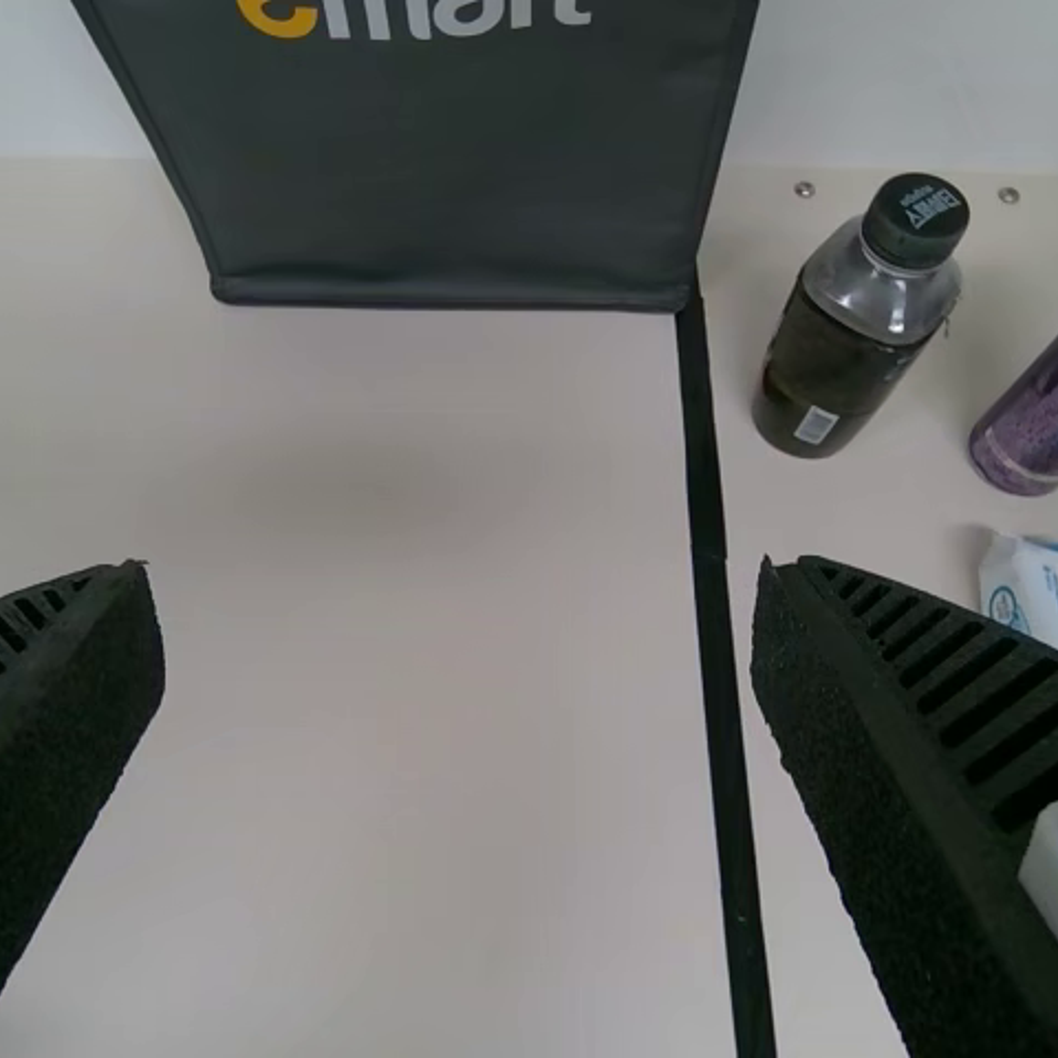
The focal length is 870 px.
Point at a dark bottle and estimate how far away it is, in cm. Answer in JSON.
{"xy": [878, 287], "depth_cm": 38.7}
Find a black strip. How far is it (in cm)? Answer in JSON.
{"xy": [697, 395], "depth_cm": 51.9}
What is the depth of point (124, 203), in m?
0.583
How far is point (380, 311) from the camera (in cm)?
54.4
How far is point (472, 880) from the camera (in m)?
0.405
